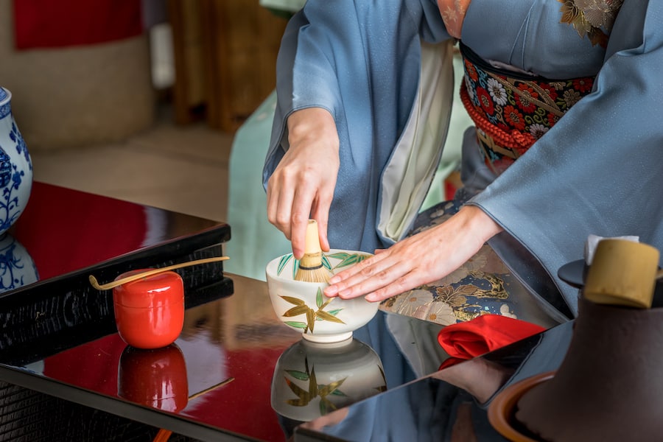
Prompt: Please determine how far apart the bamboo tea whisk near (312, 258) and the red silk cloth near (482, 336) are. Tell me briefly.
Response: Straight line: 0.21 metres.

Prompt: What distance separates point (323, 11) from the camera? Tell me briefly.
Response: Around 2.28 metres.

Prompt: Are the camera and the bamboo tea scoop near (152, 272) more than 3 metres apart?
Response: no

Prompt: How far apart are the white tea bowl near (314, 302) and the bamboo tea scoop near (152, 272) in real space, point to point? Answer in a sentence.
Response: My estimate is 0.22 metres.

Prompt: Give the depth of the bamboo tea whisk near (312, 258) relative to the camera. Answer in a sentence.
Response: The depth is 1.80 metres.

